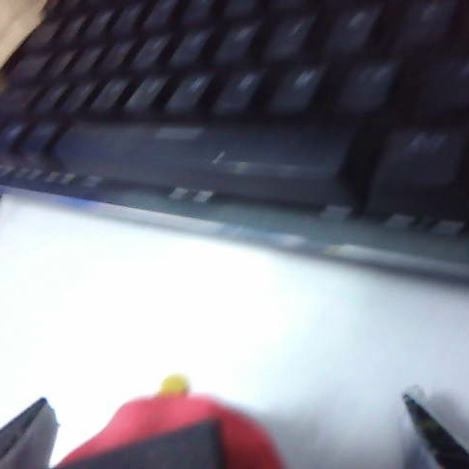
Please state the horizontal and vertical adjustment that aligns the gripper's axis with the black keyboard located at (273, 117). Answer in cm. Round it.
1 to the right, 5 up
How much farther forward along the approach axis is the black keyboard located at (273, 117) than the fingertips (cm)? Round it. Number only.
5
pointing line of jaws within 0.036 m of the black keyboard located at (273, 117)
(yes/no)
No
